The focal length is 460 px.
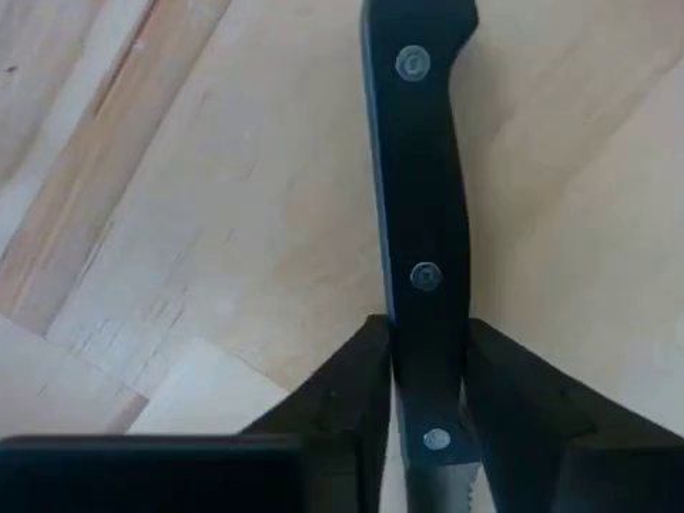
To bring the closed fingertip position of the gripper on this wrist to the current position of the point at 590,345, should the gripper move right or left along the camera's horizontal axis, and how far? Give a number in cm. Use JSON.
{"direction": "right", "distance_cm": 4.0}

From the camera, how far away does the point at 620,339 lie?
0.104 m

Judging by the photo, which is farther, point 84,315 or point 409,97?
point 84,315

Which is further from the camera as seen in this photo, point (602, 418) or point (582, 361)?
point (582, 361)

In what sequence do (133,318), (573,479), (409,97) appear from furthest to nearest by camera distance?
(133,318)
(409,97)
(573,479)

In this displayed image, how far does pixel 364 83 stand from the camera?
86 millimetres

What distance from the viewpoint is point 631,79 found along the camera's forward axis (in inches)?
3.30

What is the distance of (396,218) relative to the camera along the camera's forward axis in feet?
0.286

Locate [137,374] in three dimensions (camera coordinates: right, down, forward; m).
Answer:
(-0.047, 0.027, 0.110)

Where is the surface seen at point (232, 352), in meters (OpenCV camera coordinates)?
(-0.025, 0.022, 0.107)

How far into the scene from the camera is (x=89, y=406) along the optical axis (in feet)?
0.373

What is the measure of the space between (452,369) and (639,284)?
0.158 feet

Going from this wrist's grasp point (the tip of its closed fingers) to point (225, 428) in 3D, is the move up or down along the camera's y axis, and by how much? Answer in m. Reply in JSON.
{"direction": "down", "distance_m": 0.022}

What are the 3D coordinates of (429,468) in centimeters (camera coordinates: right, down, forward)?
(1.9, 4.5, 9.7)

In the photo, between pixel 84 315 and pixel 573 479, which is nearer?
pixel 573 479

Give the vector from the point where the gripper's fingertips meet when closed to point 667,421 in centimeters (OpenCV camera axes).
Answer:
(6.5, 2.3, 0.3)

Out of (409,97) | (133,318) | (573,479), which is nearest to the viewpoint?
(573,479)

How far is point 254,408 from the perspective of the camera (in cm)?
11.3

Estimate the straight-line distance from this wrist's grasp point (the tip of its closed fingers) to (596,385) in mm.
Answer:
45

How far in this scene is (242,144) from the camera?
0.299ft

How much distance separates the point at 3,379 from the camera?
0.365 feet

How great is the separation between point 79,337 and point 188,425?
3.2cm

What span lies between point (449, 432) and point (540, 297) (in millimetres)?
36

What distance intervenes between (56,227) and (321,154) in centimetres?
5.6

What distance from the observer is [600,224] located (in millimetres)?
94

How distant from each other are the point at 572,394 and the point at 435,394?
1.32 inches

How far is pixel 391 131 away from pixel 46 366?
0.094 metres
